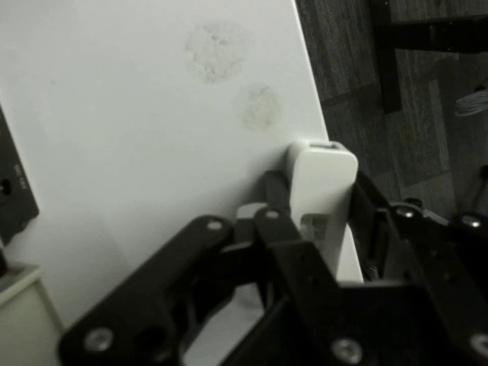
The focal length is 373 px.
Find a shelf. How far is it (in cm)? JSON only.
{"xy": [133, 117], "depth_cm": 16.1}
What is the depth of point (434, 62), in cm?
155.2
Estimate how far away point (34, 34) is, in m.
0.15
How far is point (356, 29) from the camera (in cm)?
151.3
